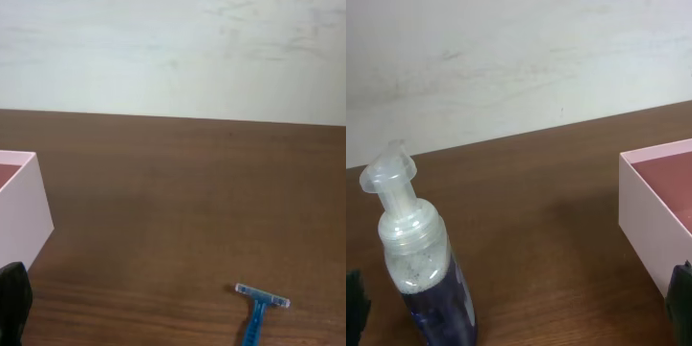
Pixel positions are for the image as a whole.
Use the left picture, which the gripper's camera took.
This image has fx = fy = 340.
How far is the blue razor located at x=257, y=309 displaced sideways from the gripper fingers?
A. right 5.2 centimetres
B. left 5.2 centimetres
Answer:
A.
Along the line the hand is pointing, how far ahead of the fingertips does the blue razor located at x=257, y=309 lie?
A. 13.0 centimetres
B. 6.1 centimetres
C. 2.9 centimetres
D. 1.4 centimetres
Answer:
A.
